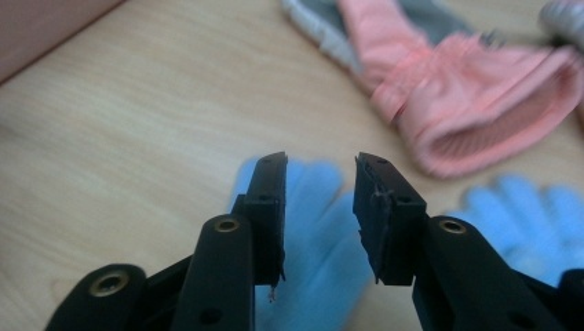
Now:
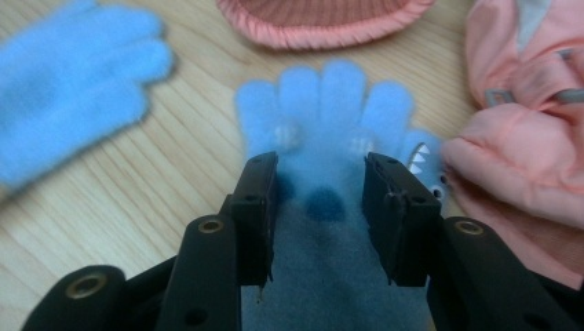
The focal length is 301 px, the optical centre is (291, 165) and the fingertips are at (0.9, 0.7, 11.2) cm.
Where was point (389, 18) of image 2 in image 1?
[535, 127]
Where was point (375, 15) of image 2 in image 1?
[524, 128]
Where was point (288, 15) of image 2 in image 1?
[464, 149]
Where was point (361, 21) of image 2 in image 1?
[514, 136]
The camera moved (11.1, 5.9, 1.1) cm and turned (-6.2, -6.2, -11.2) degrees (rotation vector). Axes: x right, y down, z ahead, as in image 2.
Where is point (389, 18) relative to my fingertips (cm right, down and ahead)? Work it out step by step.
Same point in image 1: (535, 127)
Lens distortion: small
With the camera's turn undone = (535, 127) rotated by (6.2, 6.2, 11.2) degrees = (604, 145)
Parallax in x = 604 - 389 = 215 px
Pixels from centre = 604 - 291 = 313 px
Depth = (focal length * move right - pixels from centre * move ahead) / parallax = (301 * 11.1 - 313 * 1.1) / 215 = (3341.1 - 344.3) / 215 = 2996.8 / 215 = 13.9 cm
Right of the camera = (x - centre x) * depth / focal length = (389 - 291) * 13.9 / 301 = 4.5 cm
Down from the camera = (y - centre y) * depth / focal length = (18 - 165) * 13.9 / 301 = -6.8 cm
From the fingertips = (right, down, depth) - fingertips = (4.5, -6.8, 13.9) - (0.9, 0.7, 11.2) = (3.6, -7.5, 2.7) cm
Between the fingers? no
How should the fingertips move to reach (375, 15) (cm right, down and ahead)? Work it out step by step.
Same point in image 1: (524, 128)
Lens distortion: small
With the camera's turn undone = (524, 128) rotated by (6.2, 6.2, 11.2) degrees = (591, 144)
Parallax in x = 591 - 375 = 216 px
Pixels from centre = 591 - 291 = 300 px
Depth = (focal length * move right - pixels from centre * move ahead) / parallax = (301 * 11.1 - 300 * 1.1) / 216 = (3341.1 - 330) / 216 = 3011.1 / 216 = 13.9 cm
Right of the camera = (x - centre x) * depth / focal length = (375 - 291) * 13.9 / 301 = 3.9 cm
Down from the camera = (y - centre y) * depth / focal length = (15 - 165) * 13.9 / 301 = -6.9 cm
From the fingertips = (right, down, depth) - fingertips = (3.9, -6.9, 13.9) - (0.9, 0.7, 11.2) = (3.0, -7.6, 2.7) cm
Between the fingers? no
